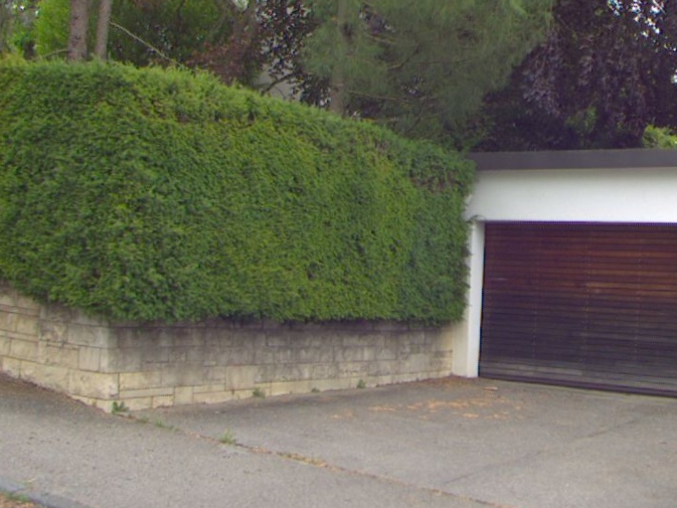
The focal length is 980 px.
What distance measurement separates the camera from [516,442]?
781 centimetres

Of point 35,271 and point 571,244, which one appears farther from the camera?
point 571,244

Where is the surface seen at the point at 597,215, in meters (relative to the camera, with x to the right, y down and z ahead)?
(3.05, -0.44, 11.22)

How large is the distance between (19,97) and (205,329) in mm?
2323

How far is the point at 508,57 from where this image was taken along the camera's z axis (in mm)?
11284

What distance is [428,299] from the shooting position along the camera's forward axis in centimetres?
1112

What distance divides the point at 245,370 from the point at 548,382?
14.4 feet

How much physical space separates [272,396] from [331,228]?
5.33 ft

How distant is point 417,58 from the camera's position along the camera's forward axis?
11479 mm

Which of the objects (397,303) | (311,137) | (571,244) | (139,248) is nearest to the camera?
(139,248)

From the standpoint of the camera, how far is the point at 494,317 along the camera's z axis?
40.4ft

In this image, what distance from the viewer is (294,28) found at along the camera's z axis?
18.7 m

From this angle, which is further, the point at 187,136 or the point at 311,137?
the point at 311,137

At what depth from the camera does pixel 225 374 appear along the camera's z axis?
881cm

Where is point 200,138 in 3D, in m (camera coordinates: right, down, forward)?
(-1.06, -0.87, 7.90)

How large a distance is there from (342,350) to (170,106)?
357 cm

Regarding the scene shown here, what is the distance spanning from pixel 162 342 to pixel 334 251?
1965mm

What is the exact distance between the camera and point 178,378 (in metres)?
8.38

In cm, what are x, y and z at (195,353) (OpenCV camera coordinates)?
(-119, 82, 854)

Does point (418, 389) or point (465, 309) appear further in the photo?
point (465, 309)

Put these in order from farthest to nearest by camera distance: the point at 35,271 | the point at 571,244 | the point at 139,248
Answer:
the point at 571,244 > the point at 35,271 > the point at 139,248

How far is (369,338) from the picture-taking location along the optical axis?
35.1 feet

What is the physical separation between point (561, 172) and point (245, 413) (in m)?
5.13
